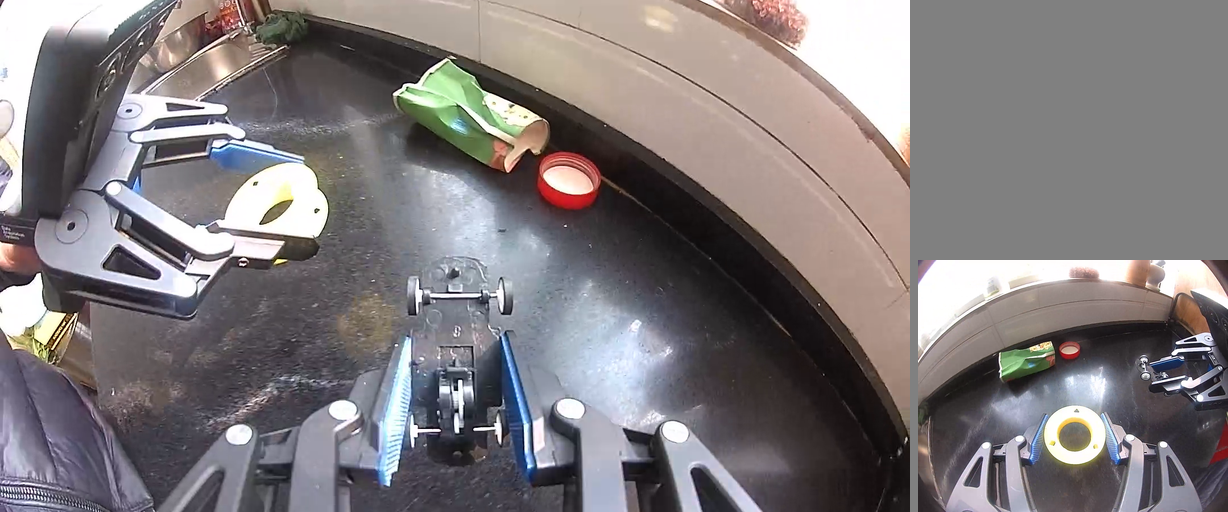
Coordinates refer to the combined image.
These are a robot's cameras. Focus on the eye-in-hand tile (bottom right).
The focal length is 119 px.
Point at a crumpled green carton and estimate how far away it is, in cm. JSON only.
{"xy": [1026, 362], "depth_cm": 22.8}
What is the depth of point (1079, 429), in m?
0.19
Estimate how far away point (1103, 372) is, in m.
0.25
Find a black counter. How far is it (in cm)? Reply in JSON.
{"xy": [1092, 380], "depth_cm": 24.3}
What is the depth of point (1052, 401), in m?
0.22
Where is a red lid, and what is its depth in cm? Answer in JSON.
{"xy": [1069, 349], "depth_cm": 27.8}
